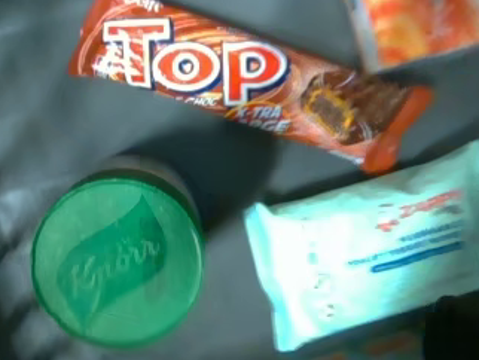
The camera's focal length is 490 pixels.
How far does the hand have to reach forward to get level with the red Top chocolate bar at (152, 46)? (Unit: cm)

16.4 cm or so.

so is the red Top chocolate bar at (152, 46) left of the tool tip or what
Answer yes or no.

Yes

